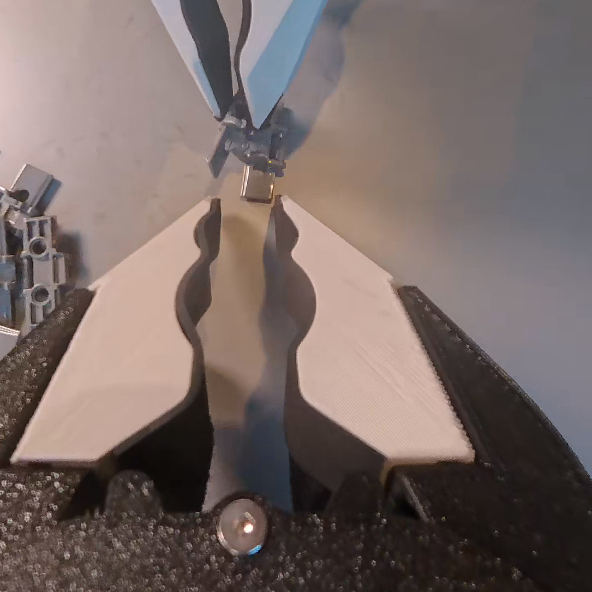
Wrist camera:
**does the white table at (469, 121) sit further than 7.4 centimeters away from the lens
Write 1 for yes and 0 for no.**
1

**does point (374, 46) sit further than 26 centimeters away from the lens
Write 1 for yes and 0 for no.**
0

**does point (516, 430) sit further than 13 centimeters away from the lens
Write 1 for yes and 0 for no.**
0

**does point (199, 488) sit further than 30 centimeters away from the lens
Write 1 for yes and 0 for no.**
0

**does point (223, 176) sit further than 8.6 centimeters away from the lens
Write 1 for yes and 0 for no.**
1

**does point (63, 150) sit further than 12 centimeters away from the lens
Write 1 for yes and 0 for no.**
1

